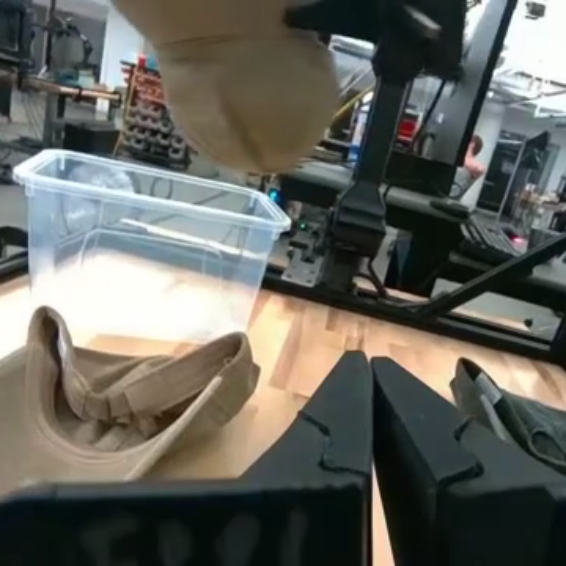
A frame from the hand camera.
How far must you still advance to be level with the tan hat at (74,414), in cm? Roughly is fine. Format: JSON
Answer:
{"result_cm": 19}
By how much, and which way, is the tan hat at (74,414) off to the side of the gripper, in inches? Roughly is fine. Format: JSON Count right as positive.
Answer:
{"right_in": -7}
